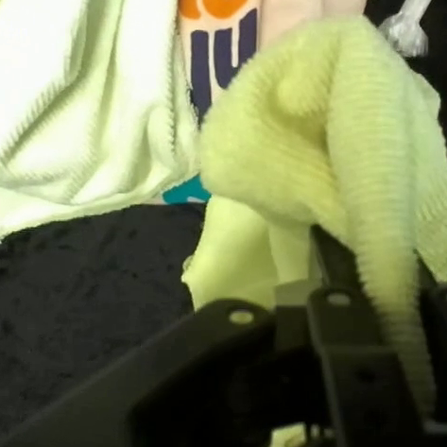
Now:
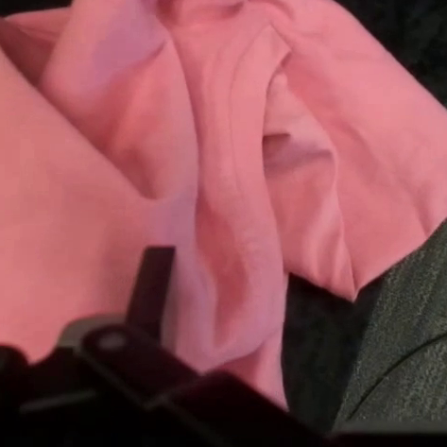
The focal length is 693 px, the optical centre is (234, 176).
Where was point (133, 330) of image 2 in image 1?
on the gripper
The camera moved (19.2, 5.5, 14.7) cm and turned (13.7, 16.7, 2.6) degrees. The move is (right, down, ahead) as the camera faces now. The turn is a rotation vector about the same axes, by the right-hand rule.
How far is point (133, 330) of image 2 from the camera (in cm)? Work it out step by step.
Match in image 1: it moves with the camera, so can't triangulate
Depth ≈ 11.8 cm
